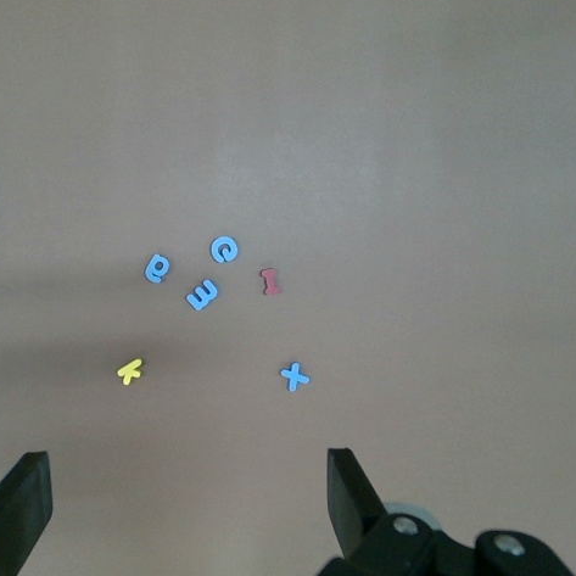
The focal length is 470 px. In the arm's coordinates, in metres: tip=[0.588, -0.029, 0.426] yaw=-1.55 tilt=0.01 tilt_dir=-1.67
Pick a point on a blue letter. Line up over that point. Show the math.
Blue letter: at (200, 298)
Spot straight below the gripper: (204, 294)
Offset right in the image ≈ -0.005 m
Offset up in the image ≈ -0.006 m
Image right, in the arm's axes = (cos(yaw), sin(yaw)) = (cos(-1.55), sin(-1.55)) = (0.021, -1.000)
Image up, in the arm's axes = (-sin(yaw), cos(yaw)) = (1.000, 0.021)
Move = offset right * image right + offset up * image up = -0.005 * (0.021, -1.000) + (-0.006) * (1.000, 0.021) = (-0.006, 0.005) m
Target = tip + move = (0.588, -0.029) + (-0.006, 0.005) = (0.582, -0.024) m
Distance to move = sqrt((-0.006)^2 + 0.005^2) = 0.008 m
Lined up to begin with (within 0.02 m)? 0.008 < 0.02, so yes
